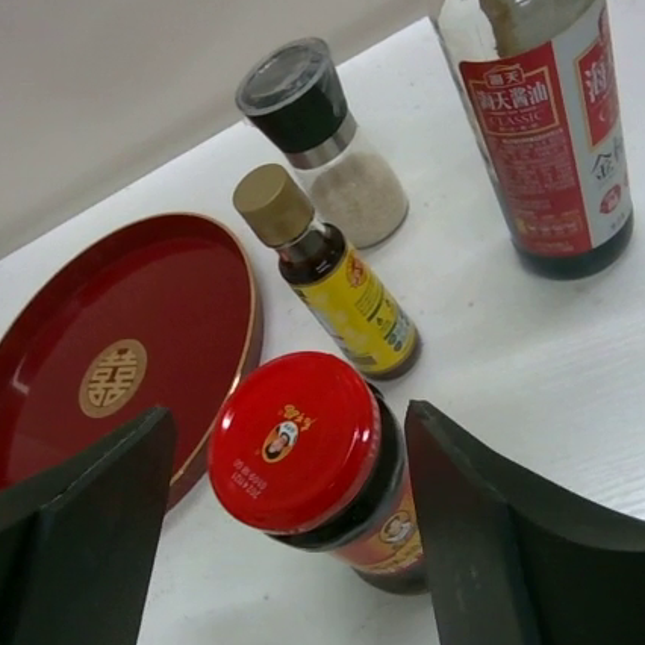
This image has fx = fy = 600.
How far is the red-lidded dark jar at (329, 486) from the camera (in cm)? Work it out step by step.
True size ≈ 5.9 cm
Edges: (301, 548), (374, 391)
Apparent size = √((374 − 301)² + (548 − 391)²) = 173 px
Distance = focal length × true size / apparent size = 600 × 5.9 / 173 = 20.5 cm
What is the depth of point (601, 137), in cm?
25.6
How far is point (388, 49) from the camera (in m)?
0.540
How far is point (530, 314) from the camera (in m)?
0.335
